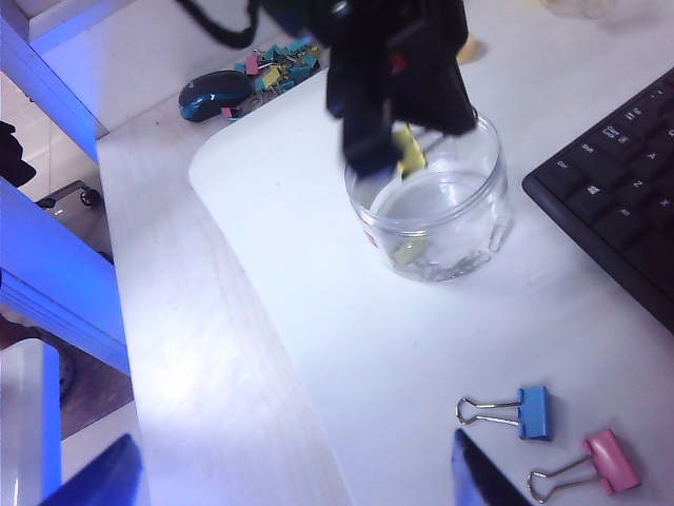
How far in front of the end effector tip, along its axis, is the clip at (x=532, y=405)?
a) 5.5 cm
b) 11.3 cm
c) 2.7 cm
b
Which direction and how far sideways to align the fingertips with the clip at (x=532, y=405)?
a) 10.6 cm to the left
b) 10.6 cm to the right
b
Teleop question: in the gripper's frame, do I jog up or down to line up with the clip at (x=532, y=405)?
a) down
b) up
a
